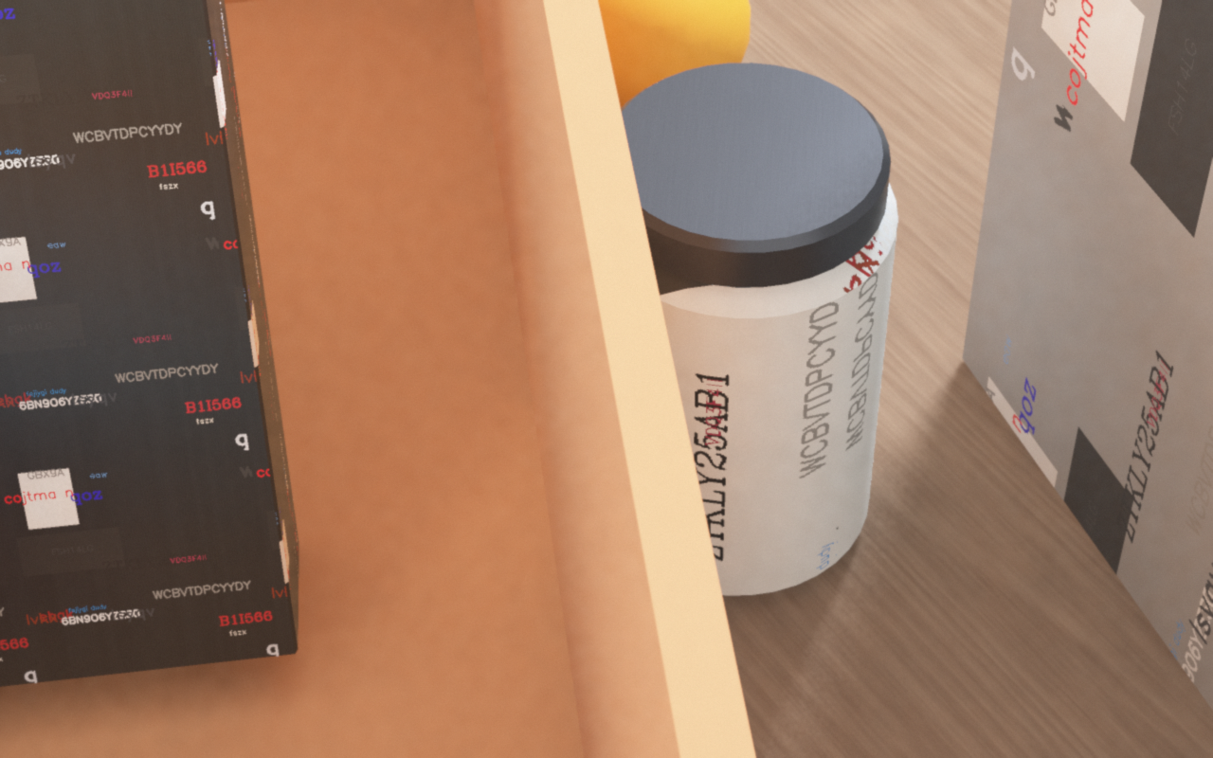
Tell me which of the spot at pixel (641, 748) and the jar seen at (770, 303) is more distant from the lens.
jar seen at (770, 303)

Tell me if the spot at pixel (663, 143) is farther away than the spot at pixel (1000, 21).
No.

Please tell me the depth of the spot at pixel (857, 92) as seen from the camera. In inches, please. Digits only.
29.8

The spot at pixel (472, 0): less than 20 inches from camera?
No.

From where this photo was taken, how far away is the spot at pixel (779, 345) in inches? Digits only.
21.1

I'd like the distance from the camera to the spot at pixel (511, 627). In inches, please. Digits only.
23.6

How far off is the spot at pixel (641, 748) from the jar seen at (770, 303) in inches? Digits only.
6.8

